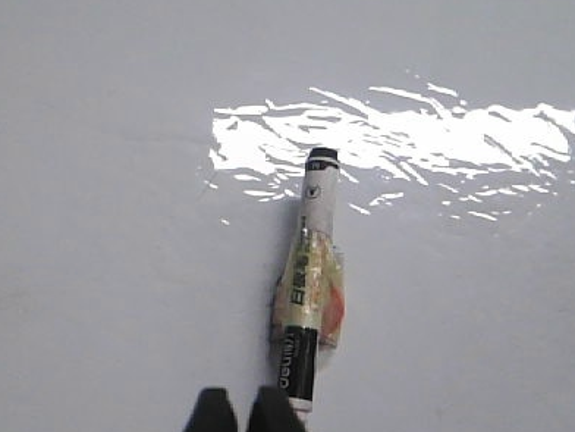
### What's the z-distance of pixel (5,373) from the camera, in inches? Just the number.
11.0

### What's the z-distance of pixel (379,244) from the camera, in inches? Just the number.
13.0

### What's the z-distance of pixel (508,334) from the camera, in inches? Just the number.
12.8

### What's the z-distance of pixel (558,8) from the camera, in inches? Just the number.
15.8

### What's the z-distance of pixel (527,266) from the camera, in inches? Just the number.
13.4

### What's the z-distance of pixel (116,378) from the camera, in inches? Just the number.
11.3

